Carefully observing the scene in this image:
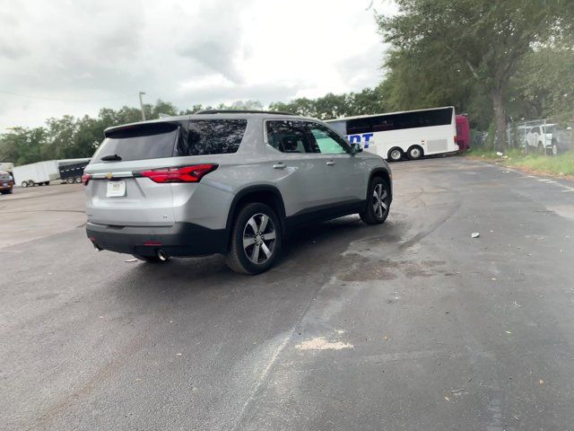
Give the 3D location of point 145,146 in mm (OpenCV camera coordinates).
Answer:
(-1519, -738, 4590)

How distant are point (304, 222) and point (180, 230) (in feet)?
6.51

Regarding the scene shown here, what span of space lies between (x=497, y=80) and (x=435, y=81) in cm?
660

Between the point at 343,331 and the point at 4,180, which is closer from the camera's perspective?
the point at 343,331

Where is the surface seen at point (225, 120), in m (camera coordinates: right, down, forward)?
(-0.72, -1.11, 5.00)

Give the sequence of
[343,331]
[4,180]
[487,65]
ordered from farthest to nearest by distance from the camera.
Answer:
1. [4,180]
2. [487,65]
3. [343,331]

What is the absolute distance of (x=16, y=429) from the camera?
2527 mm

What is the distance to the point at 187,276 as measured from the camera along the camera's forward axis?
5355mm

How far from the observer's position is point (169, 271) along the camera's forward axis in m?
5.64

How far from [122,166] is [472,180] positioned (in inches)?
477

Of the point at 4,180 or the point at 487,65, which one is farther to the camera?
the point at 4,180

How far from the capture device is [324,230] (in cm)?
761

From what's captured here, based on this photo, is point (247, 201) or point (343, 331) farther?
point (247, 201)

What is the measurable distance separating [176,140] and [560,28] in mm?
18731

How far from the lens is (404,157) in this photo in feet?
101

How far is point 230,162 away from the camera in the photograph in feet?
15.5

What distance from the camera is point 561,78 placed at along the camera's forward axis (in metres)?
17.2

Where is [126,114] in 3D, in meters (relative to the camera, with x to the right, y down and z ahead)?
(-29.38, -18.52, 78.31)

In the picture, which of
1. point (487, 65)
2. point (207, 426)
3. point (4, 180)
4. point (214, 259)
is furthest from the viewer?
point (4, 180)

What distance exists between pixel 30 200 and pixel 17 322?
22499 millimetres

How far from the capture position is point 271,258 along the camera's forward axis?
5.25m

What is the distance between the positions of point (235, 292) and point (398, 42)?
22711 millimetres

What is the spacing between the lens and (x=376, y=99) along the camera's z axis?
71.8 meters
